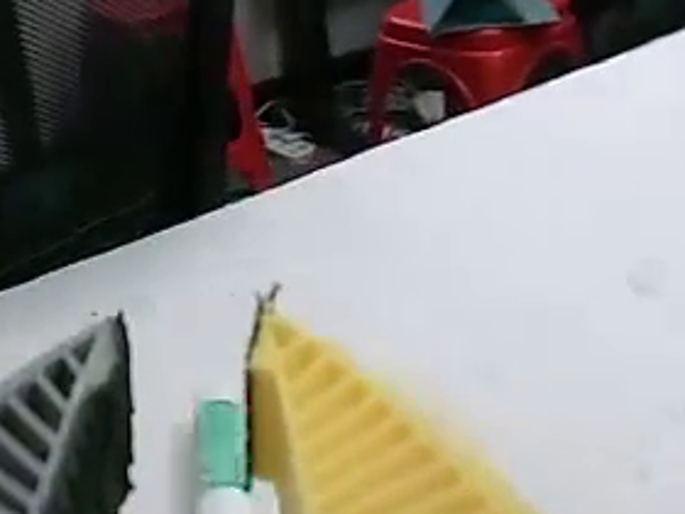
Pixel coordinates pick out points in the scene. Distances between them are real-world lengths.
Input: Distance, point (x=417, y=512) to point (x=216, y=67)? Tell me briefly.
Output: Close to 0.602 m.
Input: How far would I have to move to get from point (x=522, y=253) to point (x=25, y=160) in a straight line? Tell me briefly.
Output: Around 0.298 m, point to point.
Input: Tell me the distance from the camera to point (x=417, y=512). Tell me briefly.
Output: Looks like 0.099 m.
